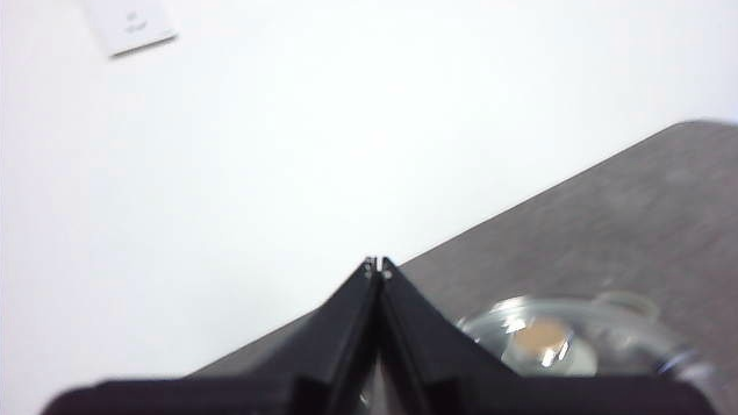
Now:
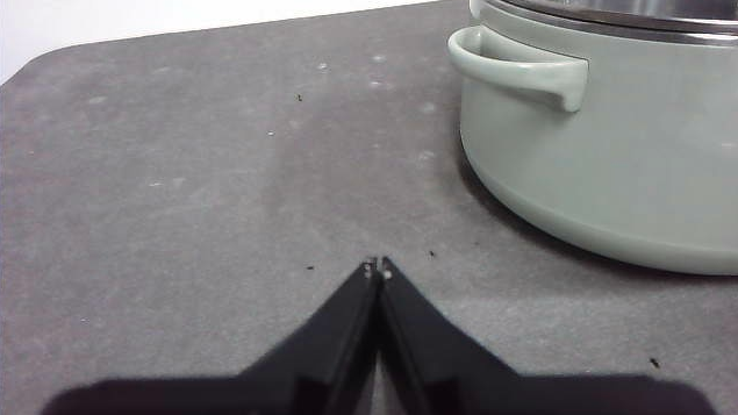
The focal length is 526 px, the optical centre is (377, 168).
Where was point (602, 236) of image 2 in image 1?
out of view
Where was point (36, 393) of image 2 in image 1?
out of view
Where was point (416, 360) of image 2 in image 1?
on the gripper
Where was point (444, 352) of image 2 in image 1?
on the gripper
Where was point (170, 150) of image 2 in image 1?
out of view
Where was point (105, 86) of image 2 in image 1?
out of view
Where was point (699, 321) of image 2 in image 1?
out of view
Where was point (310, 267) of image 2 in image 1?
out of view
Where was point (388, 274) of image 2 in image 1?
on the gripper
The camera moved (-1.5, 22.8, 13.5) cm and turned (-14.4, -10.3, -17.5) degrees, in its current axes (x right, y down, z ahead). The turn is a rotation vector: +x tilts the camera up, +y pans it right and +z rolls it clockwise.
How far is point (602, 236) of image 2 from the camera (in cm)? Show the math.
Match in image 1: out of view, so can't triangulate
Depth ≈ 27.5 cm
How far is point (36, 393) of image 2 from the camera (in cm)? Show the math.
Match in image 1: out of view, so can't triangulate
Depth ≈ 25.2 cm
